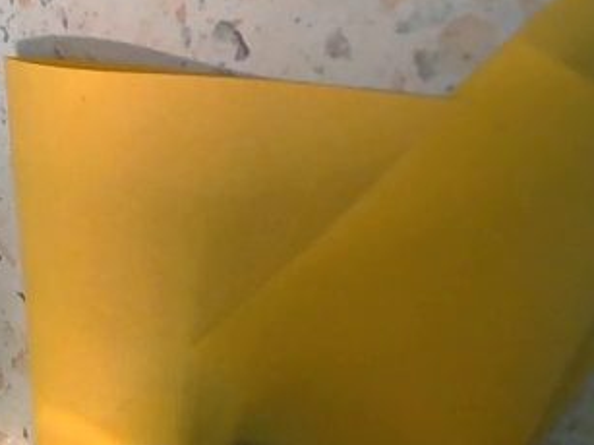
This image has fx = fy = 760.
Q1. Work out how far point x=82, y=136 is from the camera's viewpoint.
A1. About 8.5 cm

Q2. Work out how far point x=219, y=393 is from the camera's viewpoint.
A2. About 8.8 cm

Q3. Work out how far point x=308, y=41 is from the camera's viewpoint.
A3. About 7.3 cm

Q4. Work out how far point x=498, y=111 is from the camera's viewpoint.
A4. About 6.6 cm

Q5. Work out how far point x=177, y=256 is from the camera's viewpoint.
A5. About 8.4 cm

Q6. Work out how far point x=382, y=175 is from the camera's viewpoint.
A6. About 7.2 cm

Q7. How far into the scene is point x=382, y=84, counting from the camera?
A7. About 7.1 cm

